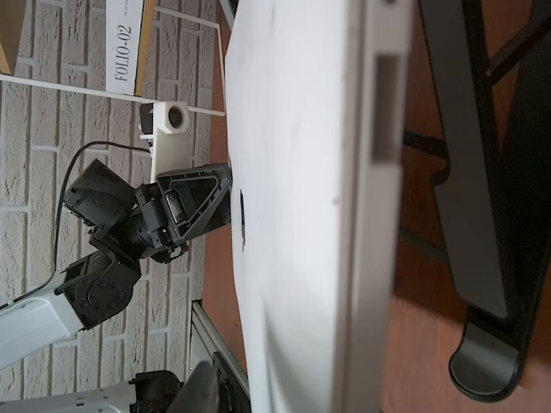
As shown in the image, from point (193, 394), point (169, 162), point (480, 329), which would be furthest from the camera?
point (169, 162)

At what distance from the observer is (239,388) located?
0.502m

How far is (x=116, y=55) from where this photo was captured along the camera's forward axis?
0.456 metres

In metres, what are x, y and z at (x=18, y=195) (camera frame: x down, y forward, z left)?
(-0.020, 0.637, 0.496)

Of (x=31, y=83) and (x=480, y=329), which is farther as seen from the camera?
(x=31, y=83)

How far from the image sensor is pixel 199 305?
766 mm

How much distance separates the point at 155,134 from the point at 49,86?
0.268m

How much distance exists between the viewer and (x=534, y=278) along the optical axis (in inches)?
6.47

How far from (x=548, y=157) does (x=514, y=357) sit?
9.4 centimetres

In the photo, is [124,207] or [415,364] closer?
[415,364]

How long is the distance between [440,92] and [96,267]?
38.8 centimetres

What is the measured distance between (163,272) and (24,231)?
0.897ft

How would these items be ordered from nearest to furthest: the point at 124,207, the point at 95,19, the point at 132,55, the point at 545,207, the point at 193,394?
the point at 193,394 < the point at 545,207 < the point at 124,207 < the point at 132,55 < the point at 95,19

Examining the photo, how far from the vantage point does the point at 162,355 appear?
0.778 metres

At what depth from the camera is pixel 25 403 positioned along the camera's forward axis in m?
0.409

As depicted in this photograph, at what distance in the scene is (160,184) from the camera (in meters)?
0.333

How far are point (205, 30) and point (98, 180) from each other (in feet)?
1.831

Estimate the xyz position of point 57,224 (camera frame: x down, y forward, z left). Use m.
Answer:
(0.032, 0.653, 0.429)

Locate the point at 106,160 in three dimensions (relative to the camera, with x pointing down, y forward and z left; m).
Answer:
(-0.091, 0.697, 0.357)

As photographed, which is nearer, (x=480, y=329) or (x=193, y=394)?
(x=193, y=394)

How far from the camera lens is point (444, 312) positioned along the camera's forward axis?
0.691 feet

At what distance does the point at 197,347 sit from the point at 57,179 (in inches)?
17.11

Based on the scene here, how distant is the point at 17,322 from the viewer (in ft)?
1.198
